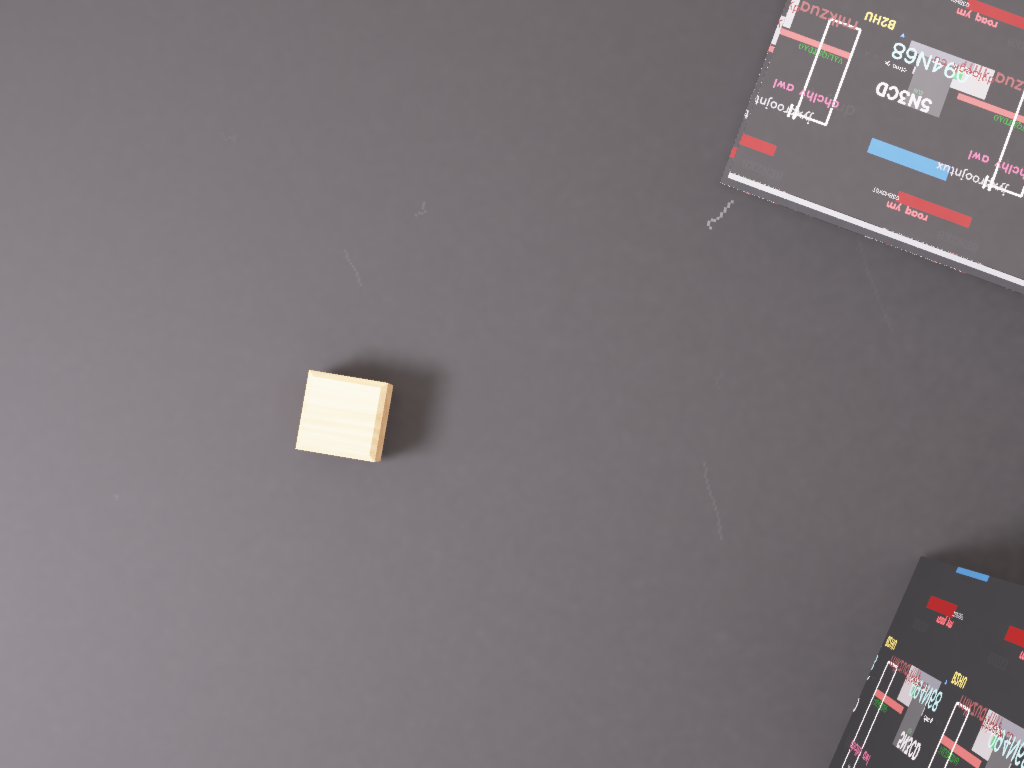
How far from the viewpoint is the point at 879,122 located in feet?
1.271

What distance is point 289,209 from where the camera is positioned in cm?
40.5

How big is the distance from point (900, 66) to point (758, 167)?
4.5 centimetres

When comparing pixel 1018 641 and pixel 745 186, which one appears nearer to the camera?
pixel 1018 641

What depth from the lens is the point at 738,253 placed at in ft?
1.328

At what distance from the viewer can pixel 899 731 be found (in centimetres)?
35.7

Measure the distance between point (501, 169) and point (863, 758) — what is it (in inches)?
6.94

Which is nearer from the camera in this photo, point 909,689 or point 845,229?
point 909,689

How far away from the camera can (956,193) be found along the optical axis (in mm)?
387

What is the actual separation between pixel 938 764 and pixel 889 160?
0.497ft

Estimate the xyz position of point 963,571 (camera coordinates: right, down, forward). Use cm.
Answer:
(10.7, 4.5, 36.2)

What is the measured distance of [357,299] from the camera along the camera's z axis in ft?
1.326

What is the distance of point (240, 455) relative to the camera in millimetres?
403

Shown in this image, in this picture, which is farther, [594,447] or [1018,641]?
[594,447]

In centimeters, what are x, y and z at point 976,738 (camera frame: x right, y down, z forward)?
(9.4, 7.2, 30.9)

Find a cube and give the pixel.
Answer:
(344,416)

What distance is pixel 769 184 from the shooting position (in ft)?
1.269

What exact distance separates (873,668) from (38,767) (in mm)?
220
